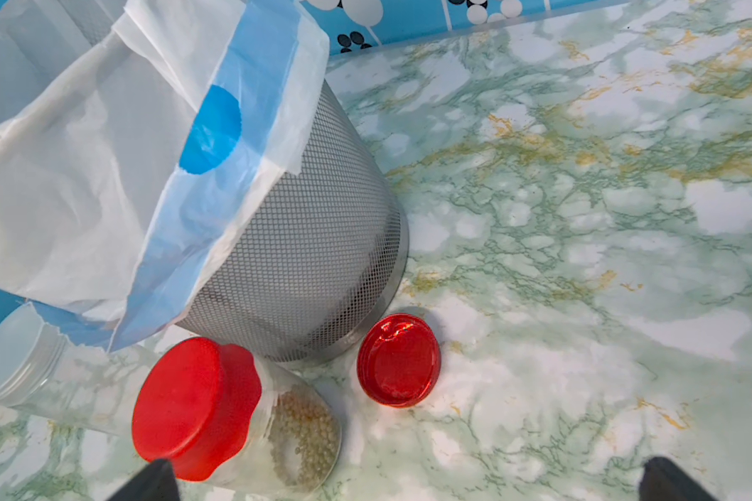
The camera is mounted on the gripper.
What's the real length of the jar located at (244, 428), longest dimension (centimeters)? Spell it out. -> Fourteen centimetres
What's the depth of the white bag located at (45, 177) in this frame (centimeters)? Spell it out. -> Nineteen centimetres
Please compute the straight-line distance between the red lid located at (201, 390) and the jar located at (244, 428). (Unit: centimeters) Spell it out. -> Three centimetres
